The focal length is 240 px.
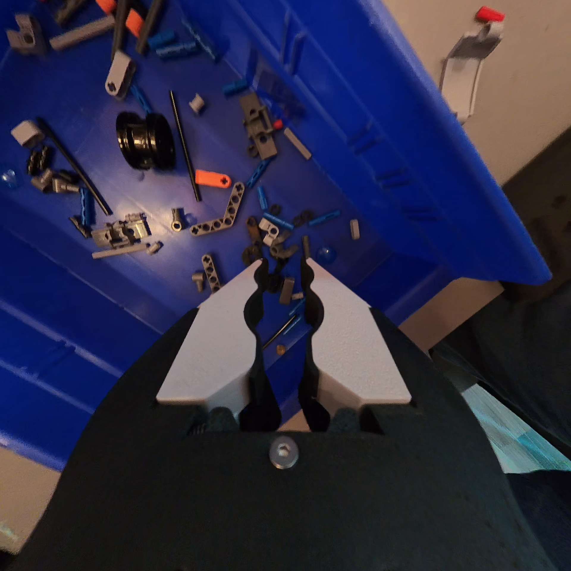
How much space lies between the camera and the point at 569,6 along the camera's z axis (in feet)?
0.491

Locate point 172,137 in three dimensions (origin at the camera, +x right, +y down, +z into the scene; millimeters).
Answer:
(-73, -95, 154)

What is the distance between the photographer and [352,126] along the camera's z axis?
108 millimetres

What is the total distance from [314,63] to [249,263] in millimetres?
120

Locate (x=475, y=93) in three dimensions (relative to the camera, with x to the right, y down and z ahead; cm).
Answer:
(12.6, -12.7, 15.9)

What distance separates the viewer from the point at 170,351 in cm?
7.6

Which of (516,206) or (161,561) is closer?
(161,561)

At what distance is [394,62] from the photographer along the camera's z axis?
7.1 cm

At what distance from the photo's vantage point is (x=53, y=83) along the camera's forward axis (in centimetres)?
14.5

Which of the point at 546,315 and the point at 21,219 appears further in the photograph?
the point at 546,315

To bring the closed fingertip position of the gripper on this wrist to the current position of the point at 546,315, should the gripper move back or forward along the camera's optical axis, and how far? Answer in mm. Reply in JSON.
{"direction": "forward", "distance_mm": 68}

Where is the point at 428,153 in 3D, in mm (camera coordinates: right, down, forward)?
(53, -49, 89)

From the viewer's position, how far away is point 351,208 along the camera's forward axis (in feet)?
0.588

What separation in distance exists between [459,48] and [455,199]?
0.416 feet

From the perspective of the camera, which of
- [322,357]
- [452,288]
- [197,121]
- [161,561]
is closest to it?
[161,561]

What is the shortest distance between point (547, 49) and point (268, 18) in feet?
0.638

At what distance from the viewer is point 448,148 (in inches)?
3.19

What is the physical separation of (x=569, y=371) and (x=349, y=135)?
276 mm

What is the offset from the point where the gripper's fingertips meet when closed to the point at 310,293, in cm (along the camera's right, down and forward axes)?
(1.0, 1.9, -4.9)

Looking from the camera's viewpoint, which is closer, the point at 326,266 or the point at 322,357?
the point at 322,357

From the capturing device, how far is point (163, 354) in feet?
0.247

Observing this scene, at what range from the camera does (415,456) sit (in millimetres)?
49

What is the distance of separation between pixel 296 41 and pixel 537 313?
29.5 cm

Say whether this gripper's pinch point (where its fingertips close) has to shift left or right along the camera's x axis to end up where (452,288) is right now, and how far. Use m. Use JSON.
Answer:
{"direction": "right", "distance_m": 0.146}

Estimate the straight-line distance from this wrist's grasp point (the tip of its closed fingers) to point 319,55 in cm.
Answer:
9.5

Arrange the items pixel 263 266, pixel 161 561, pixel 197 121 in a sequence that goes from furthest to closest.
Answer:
pixel 197 121 → pixel 263 266 → pixel 161 561

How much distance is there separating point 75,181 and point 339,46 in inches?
7.04
